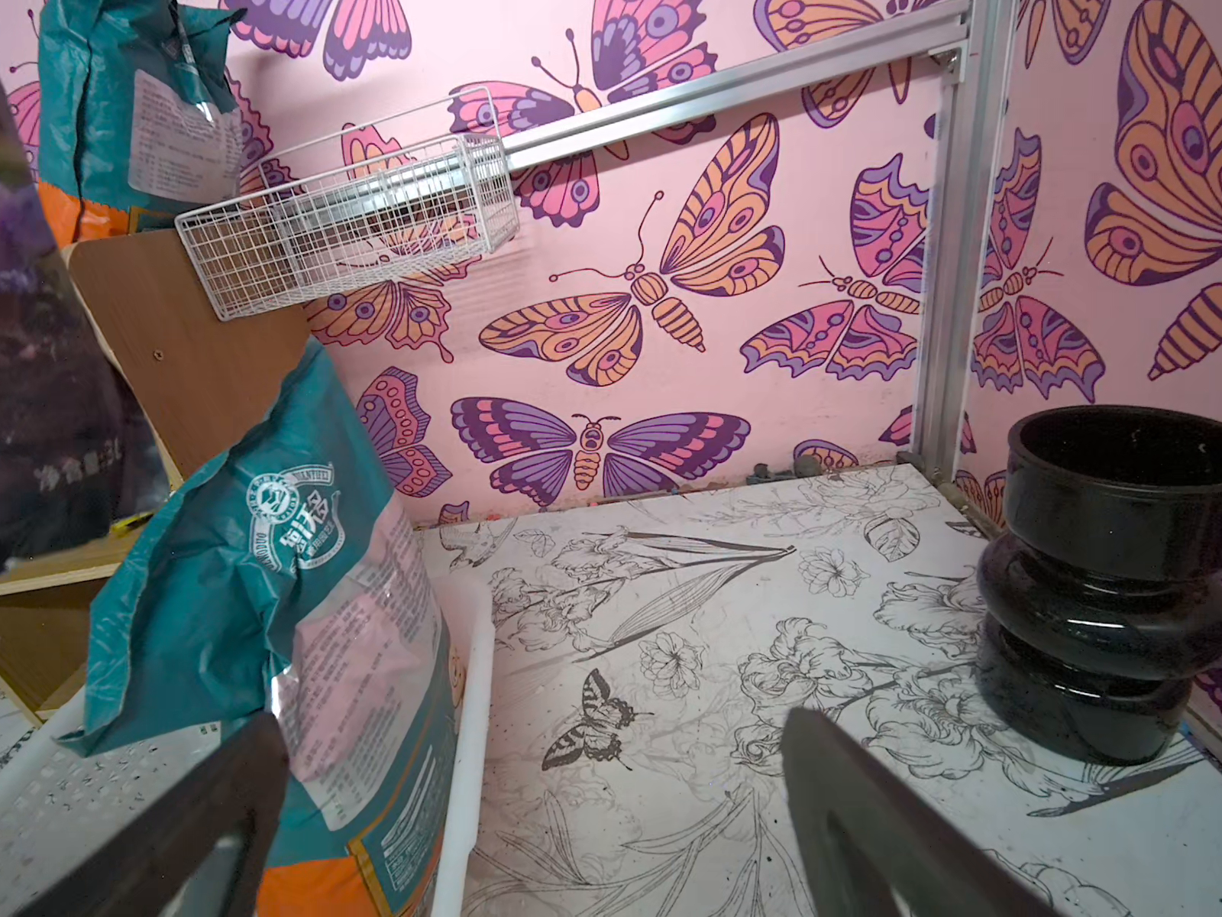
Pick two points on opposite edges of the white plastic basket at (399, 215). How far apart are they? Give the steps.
Physical size ≈ 30.4 cm
Opposite edges: (195, 266), (506, 160)
Apparent size = √((506 − 195)² + (266 − 160)²) = 329 px
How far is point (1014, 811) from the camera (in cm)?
29.8
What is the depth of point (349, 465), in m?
0.267
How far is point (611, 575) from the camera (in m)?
0.550
